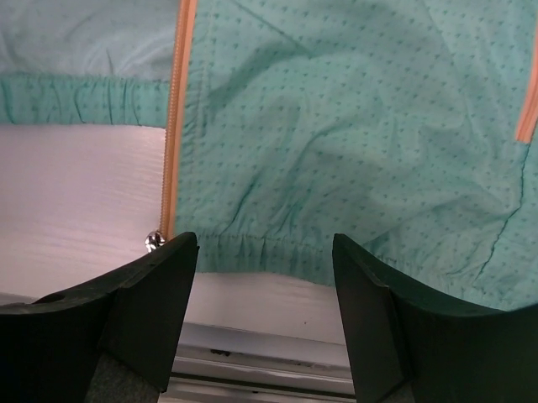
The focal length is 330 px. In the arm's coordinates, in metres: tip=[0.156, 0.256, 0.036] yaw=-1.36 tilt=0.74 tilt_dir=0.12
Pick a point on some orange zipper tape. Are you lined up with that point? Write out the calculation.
Orange zipper tape: pixel (178, 80)
Going straight down, the gripper lands at: (261, 231)
Error right in the picture ≈ -0.038 m
Error up in the picture ≈ 0.072 m
Picture right, in the arm's axes = (cos(yaw), sin(yaw)) = (cos(-1.36), sin(-1.36)) = (0.209, -0.978)
Picture up, in the arm's axes = (-sin(yaw), cos(yaw)) = (0.978, 0.209)
Move = error right · picture right + error up · picture up = -0.038 · (0.209, -0.978) + 0.072 · (0.978, 0.209) = (0.062, 0.052) m
Target = tip + move = (0.156, 0.256) + (0.062, 0.052) = (0.218, 0.308) m
Distance to move = √(0.062² + 0.052²) = 0.081 m
Lined up (within 0.02 m)? 0.081 ≥ 0.02, so no
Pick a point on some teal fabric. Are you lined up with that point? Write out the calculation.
Teal fabric: pixel (359, 117)
Going straight down, the gripper lands at: (261, 231)
Error right in the picture ≈ 0.047 m
Error up in the picture ≈ 0.056 m
Picture right, in the arm's axes = (cos(yaw), sin(yaw)) = (cos(-1.36), sin(-1.36)) = (0.209, -0.978)
Picture up, in the arm's axes = (-sin(yaw), cos(yaw)) = (0.978, 0.209)
Move = error right · picture right + error up · picture up = 0.047 · (0.209, -0.978) + 0.056 · (0.978, 0.209) = (0.065, -0.034) m
Target = tip + move = (0.156, 0.256) + (0.065, -0.034) = (0.221, 0.222) m
Distance to move = √(0.065² + (-0.034)²) = 0.073 m
Lined up (within 0.02 m)? 0.073 ≥ 0.02, so no
